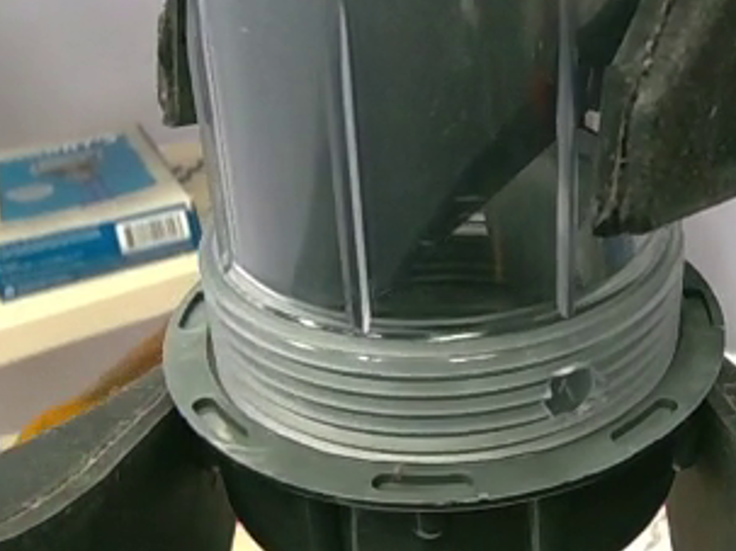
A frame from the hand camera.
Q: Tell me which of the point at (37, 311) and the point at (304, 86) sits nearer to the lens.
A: the point at (304, 86)
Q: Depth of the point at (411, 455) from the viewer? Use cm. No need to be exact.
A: 10 cm
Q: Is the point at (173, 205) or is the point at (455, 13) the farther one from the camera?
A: the point at (173, 205)
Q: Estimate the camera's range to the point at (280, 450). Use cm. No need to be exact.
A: 10 cm
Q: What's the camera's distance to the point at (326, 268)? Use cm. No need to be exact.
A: 10 cm
